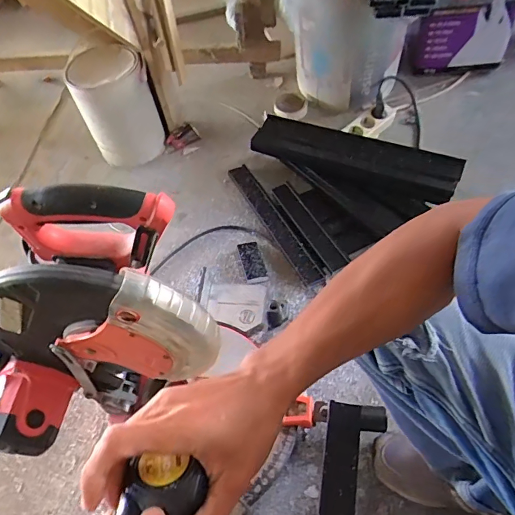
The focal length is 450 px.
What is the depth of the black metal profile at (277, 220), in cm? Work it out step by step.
Endpoints: (233, 168), (319, 283)
Real span: about 32.1 cm
Apparent span = sqrt((319 - 233)^2 + (283 - 168)^2) = 144 px
Depth = focal length * real span / apparent span = 450 * 32.1 / 144 = 100.3 cm
